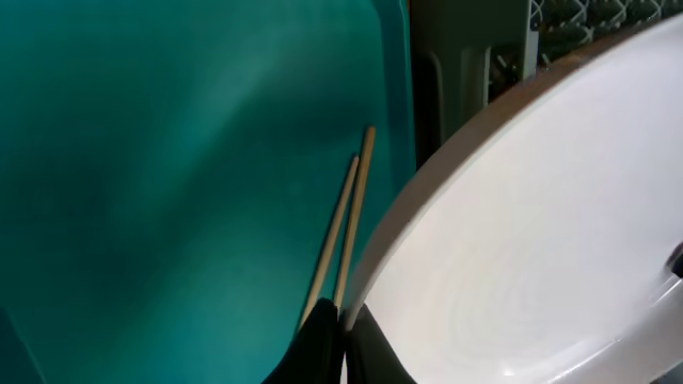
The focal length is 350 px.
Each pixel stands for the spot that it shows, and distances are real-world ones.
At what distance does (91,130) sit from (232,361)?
19.8 cm

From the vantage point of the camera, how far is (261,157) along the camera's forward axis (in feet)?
0.81

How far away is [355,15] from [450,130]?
0.352ft

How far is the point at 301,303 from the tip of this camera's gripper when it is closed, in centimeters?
20.7

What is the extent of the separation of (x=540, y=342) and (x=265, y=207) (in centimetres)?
18.9

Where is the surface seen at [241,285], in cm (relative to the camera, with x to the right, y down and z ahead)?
(-7.8, 7.1, 26.6)

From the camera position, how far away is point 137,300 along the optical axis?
0.24m

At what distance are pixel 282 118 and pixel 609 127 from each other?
194 mm

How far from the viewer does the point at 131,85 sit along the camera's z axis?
0.21 meters

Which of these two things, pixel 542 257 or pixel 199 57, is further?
pixel 199 57

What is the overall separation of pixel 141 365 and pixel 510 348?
0.824 ft

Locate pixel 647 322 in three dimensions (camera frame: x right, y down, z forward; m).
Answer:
(0.140, 0.060, 0.158)

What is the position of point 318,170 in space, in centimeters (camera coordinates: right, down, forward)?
(-1.9, -1.7, 26.7)

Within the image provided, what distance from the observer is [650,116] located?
0.315 ft

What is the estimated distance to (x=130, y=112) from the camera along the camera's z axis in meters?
0.21

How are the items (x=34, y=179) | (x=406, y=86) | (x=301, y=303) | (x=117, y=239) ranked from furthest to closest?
1. (x=301, y=303)
2. (x=406, y=86)
3. (x=117, y=239)
4. (x=34, y=179)

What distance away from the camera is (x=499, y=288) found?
133 millimetres

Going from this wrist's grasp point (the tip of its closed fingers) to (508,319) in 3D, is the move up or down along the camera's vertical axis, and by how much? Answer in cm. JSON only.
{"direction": "down", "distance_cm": 2.0}

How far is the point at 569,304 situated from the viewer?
0.15 metres

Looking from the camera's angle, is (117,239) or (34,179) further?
(117,239)

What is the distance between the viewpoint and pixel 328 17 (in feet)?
0.79

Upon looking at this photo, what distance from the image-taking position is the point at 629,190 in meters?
0.12

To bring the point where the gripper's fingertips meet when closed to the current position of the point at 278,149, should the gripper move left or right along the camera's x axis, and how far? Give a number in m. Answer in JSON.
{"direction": "left", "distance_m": 0.046}

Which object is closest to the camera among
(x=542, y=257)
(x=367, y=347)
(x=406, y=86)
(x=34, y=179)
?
(x=367, y=347)

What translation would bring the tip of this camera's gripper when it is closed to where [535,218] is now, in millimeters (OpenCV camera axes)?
(65, -25, 20)

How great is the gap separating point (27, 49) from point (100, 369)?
210 mm

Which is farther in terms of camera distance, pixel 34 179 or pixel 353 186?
pixel 353 186
